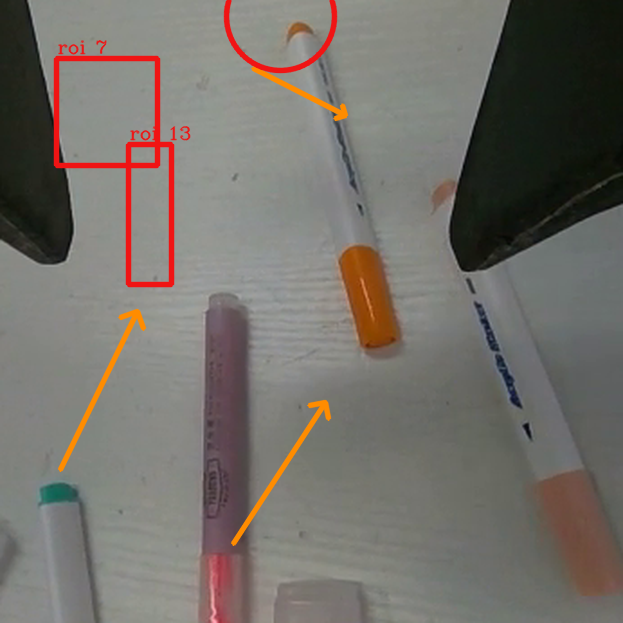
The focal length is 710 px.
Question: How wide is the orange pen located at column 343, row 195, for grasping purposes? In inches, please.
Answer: Probably around 0.6 inches.

